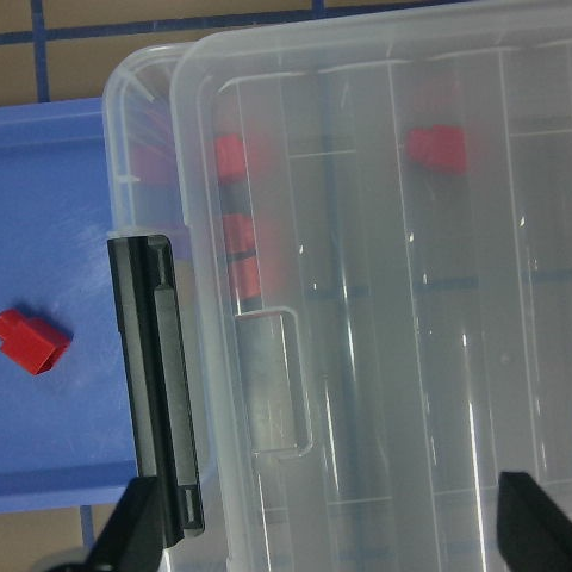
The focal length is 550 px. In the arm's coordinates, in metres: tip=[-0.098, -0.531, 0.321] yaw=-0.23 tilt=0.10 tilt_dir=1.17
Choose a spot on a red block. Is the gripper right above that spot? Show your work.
Red block: at (32, 342)
Where the gripper would land: (295, 348)
Gap right in the image ≈ -0.215 m
Gap up in the image ≈ 0.013 m
Image right, in the arm's axes = (cos(yaw), sin(yaw)) = (cos(-0.23), sin(-0.23)) = (0.974, -0.228)
Image up, in the arm's axes = (-sin(yaw), cos(yaw)) = (0.228, 0.974)
Move = gap right × image right + gap up × image up = -0.215 × (0.974, -0.228) + 0.013 × (0.228, 0.974) = (-0.206, 0.062) m
Target = tip + move = (-0.098, -0.531) + (-0.206, 0.062) = (-0.304, -0.469) m
Distance to move = √((-0.206)² + 0.062²) = 0.215 m
Lined up (within 0.02 m)? 0.215 ≥ 0.02, so no
